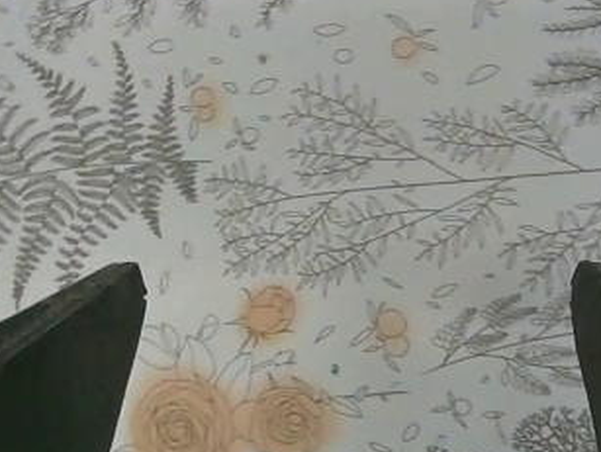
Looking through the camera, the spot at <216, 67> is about 0.290 m away.
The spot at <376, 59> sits 0.272 m from the camera.
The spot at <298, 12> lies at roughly 0.281 m from the camera.
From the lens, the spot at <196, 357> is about 0.290 m away.
